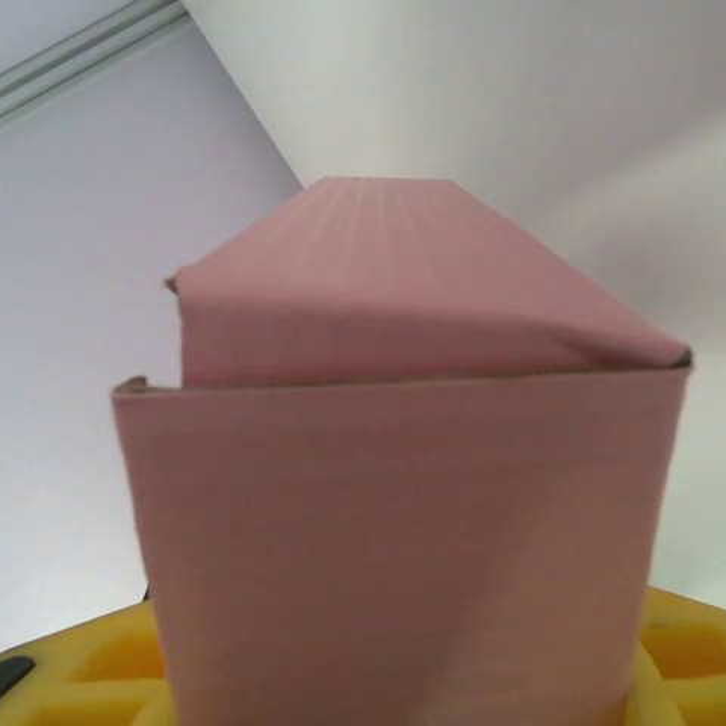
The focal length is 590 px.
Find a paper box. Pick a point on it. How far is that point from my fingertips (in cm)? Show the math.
Where the fingertips would meet: pixel (407, 587), depth ≈ 9.4 cm
Paper box: pixel (397, 480), depth ≈ 4.8 cm
Forward = object depth - fingertip depth = 4.8 - 9.4 = -4.6 cm
Right of the fingertips ≈ -0.1 cm
Down from the fingertips ≈ -2.6 cm
Straight-line distance = sqrt(forward^2 + right^2 + down^2) = sqrt((-4.6)^2 + (-0.1)^2 + (-2.6)^2) = 5.3 cm
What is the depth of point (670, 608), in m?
0.07
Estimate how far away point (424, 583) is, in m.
0.05
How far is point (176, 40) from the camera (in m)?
0.75
